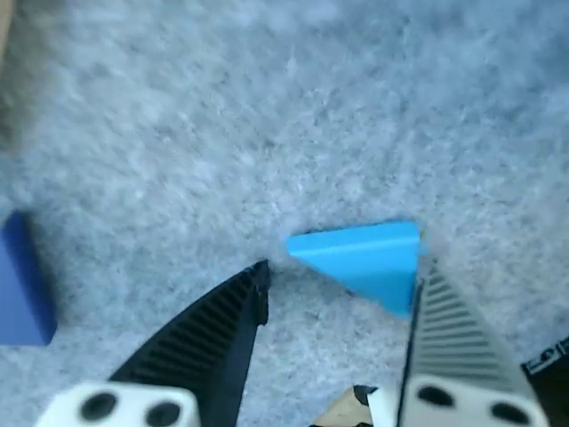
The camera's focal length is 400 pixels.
From the camera, how far is the spot at x=223, y=187 in centimeters? Digits only.
10.1

Which one is more distant from the lens: the spot at x=539, y=55 or the blue triangle at x=363, y=258?
blue triangle at x=363, y=258

Work out how far the spot at x=28, y=287 is from the camera's viewpoint. (in centimeters) Digits only.
10.9

What depth would a depth sensor at the camera report for the spot at x=167, y=335 in centimeters? Digits only.
9.3

depth from camera for the spot at x=44, y=229
(in centimeters) Digits only.
10.7

